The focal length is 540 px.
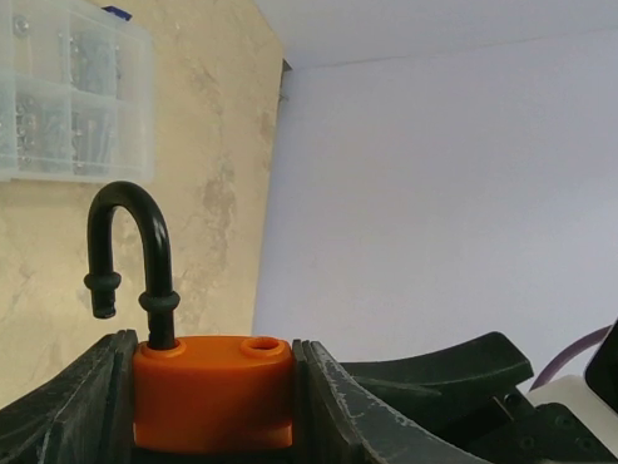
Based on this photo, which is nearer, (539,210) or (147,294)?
(147,294)

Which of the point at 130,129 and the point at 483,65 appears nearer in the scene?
the point at 130,129

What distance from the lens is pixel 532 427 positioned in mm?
193

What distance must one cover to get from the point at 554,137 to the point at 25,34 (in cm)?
67.0

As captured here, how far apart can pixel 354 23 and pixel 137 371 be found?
768 mm

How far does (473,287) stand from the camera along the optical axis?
74.9 centimetres

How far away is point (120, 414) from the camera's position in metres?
0.11

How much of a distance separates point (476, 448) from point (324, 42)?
2.511 feet

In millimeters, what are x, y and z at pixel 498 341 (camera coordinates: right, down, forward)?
(72, 43, 215)

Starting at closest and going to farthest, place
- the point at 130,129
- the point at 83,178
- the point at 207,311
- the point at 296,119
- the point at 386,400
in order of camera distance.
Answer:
the point at 386,400 < the point at 83,178 < the point at 130,129 < the point at 207,311 < the point at 296,119

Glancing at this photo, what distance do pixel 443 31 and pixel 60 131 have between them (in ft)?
2.03

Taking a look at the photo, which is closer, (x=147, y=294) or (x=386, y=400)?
(x=147, y=294)

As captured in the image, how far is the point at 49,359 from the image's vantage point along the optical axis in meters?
0.41

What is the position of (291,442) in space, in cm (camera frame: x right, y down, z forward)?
(-0.5, 5.4, 13.5)

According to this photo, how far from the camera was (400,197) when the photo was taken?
0.82m

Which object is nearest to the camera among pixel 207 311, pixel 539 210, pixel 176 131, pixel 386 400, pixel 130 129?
pixel 386 400

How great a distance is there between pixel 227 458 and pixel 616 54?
83.0 cm

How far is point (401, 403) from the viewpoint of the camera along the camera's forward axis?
183 mm

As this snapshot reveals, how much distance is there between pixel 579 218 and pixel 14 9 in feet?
2.22

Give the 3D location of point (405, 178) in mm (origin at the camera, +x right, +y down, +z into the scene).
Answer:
(139, -77, 824)

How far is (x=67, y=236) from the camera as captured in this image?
433mm

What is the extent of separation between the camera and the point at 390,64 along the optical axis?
89.1cm

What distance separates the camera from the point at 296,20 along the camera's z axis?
814 mm
